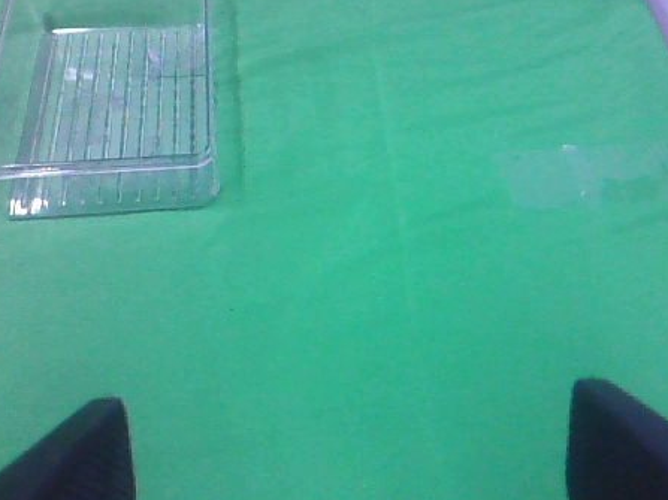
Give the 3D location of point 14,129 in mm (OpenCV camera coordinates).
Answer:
(-203, -77, 478)

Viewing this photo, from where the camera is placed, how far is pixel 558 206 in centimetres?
45.4

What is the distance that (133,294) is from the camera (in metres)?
0.411

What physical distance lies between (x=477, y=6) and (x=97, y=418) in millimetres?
529

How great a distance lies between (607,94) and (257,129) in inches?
9.48

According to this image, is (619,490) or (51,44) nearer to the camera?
(619,490)

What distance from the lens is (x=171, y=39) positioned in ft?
1.766

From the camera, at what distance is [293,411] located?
372 millimetres

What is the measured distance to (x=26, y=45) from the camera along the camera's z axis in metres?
0.517

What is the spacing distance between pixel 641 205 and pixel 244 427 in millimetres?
273

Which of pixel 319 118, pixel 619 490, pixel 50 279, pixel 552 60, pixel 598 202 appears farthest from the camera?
pixel 552 60

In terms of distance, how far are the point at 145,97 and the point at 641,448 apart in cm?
45.7

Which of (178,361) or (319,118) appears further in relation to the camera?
(319,118)

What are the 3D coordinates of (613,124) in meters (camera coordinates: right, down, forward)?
(0.186, -0.084, 0.498)

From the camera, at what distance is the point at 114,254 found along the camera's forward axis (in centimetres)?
42.7

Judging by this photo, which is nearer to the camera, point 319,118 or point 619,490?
point 619,490

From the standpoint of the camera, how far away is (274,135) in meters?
0.486

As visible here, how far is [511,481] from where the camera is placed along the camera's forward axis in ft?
1.157

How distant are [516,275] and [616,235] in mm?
70

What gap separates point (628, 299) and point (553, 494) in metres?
0.125

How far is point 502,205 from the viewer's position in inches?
17.87

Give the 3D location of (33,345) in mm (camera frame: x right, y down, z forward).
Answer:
(-156, 50, 391)

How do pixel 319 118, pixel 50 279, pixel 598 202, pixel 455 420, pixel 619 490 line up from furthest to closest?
pixel 319 118
pixel 598 202
pixel 50 279
pixel 455 420
pixel 619 490
